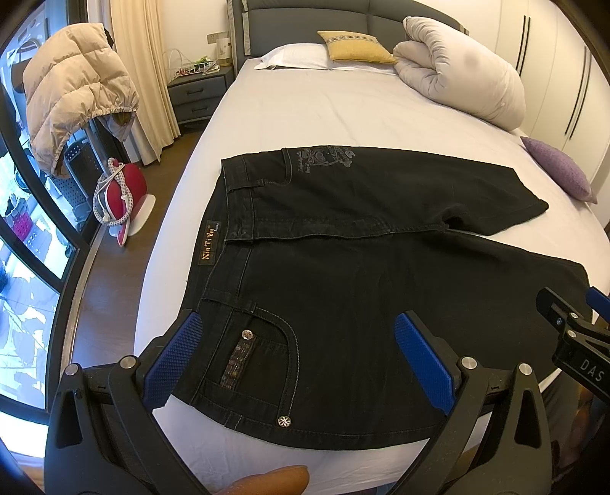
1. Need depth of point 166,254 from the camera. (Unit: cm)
30.2 centimeters
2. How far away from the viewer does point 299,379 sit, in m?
0.200 meters
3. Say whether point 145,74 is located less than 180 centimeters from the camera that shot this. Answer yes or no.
yes
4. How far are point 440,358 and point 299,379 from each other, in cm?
16.2 centimeters
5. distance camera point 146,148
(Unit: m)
1.269 meters
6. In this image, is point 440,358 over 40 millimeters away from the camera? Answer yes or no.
yes
